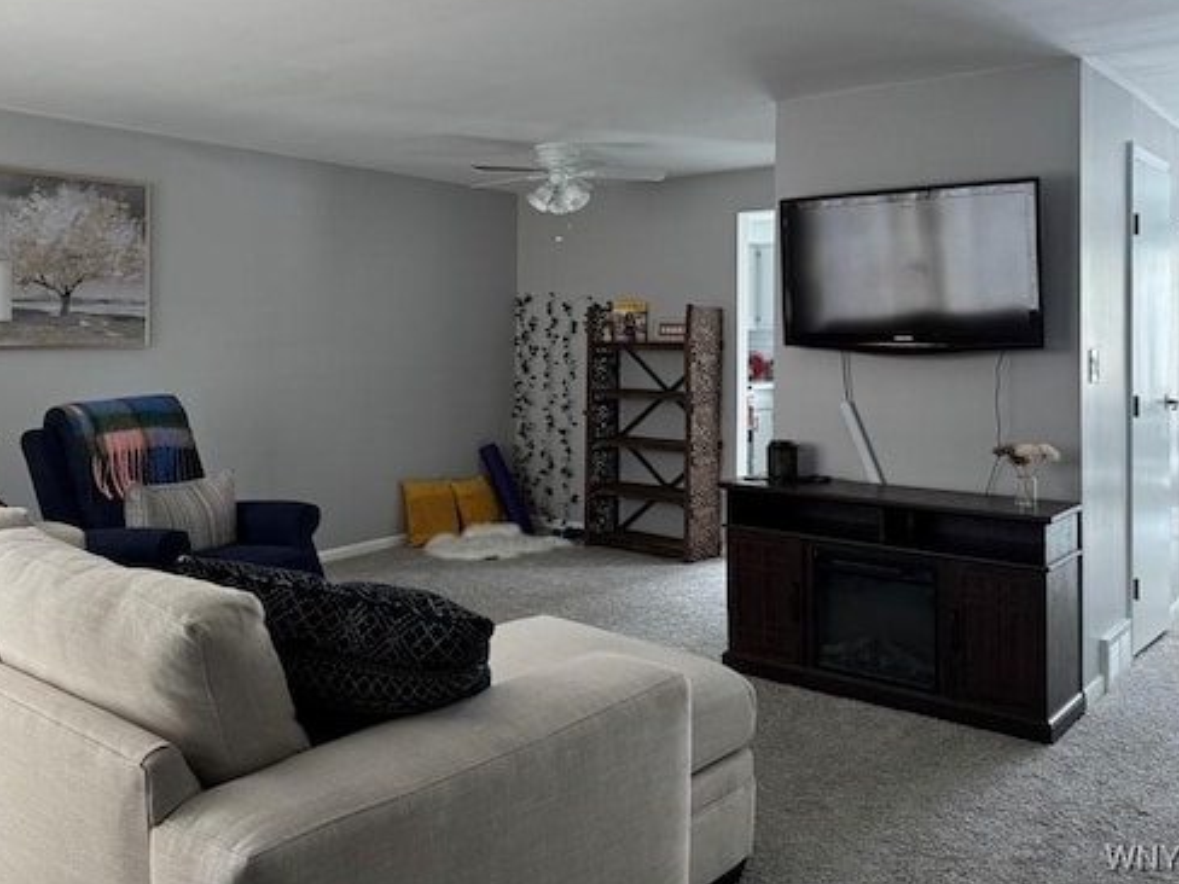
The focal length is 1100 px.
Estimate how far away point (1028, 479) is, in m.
3.90
